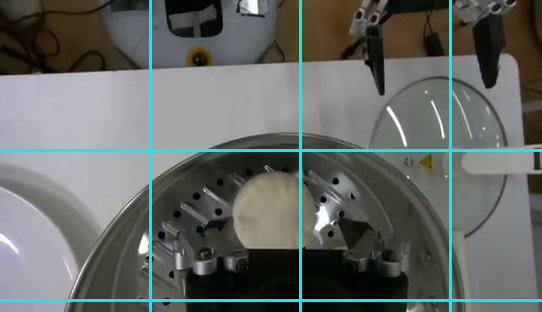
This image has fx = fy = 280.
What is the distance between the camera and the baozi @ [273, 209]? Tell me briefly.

Around 23.1 centimetres.

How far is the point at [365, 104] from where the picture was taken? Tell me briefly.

46.0 centimetres, roughly.

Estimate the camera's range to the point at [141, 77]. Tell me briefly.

Estimated at 38.0 centimetres.

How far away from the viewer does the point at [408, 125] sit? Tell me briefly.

Roughly 47.5 centimetres.

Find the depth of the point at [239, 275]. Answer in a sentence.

It's roughly 13.9 centimetres from the lens.

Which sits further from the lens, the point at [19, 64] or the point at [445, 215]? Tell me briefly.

Farther: the point at [19, 64]

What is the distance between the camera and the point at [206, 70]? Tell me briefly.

Roughly 40.1 centimetres.

